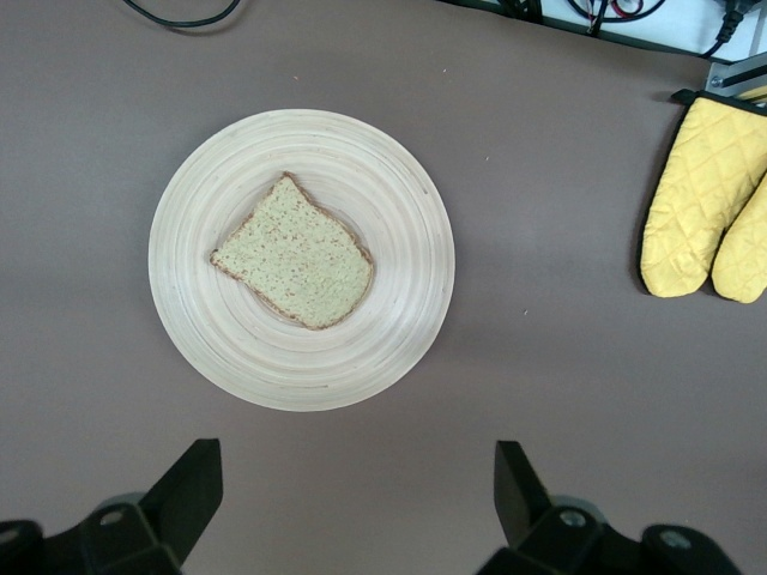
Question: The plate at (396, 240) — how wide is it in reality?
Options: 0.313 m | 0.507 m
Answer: 0.313 m

